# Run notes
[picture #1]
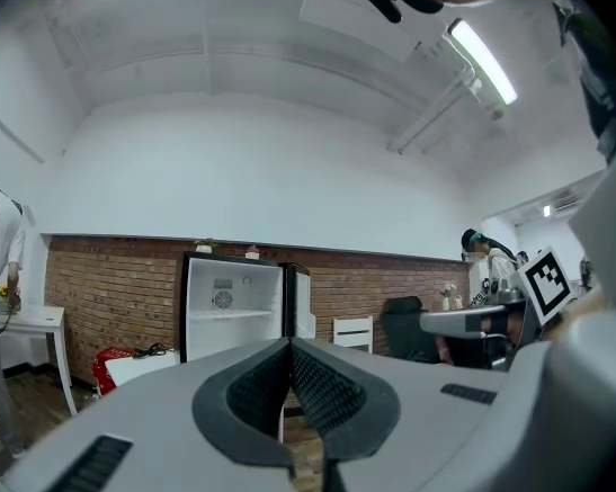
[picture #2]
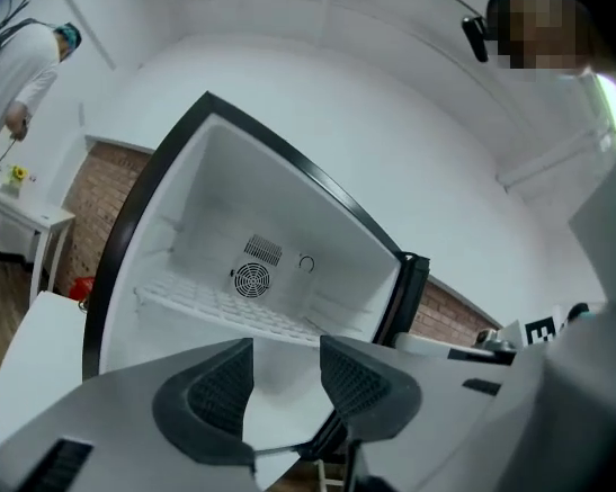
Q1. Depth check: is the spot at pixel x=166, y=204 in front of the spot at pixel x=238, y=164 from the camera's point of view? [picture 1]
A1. yep

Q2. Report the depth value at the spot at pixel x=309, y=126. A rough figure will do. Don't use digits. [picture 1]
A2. sixty-four inches

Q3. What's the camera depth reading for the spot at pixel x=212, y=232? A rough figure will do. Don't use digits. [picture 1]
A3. forty-three inches

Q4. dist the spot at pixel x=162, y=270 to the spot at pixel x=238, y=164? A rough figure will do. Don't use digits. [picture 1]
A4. forty inches

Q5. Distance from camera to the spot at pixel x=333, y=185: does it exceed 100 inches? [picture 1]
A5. nope

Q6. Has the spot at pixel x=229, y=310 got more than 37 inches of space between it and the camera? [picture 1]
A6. nope

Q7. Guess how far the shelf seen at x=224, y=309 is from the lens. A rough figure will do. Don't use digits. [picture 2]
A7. nine inches

